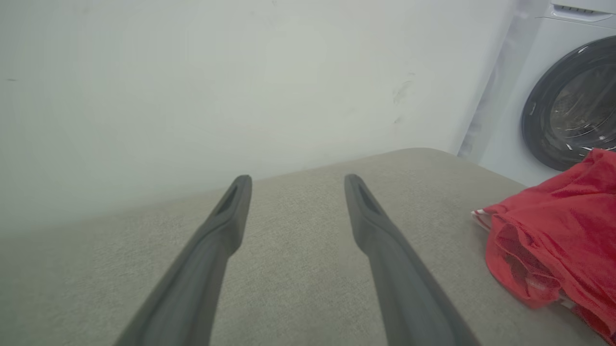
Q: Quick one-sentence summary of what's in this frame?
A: Two gripper fingers extend over a mostly empty grey surface by a pale wall, with red fabric at the right and a white front-loading washing machine behind it.
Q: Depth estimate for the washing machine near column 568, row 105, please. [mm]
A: 749
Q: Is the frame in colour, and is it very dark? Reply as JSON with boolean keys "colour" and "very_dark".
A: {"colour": true, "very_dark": false}
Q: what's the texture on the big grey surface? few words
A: fine, mottled speckle
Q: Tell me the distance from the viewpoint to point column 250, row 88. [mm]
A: 487
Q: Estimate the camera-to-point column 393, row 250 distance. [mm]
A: 68
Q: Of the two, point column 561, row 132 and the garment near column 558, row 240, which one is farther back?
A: point column 561, row 132
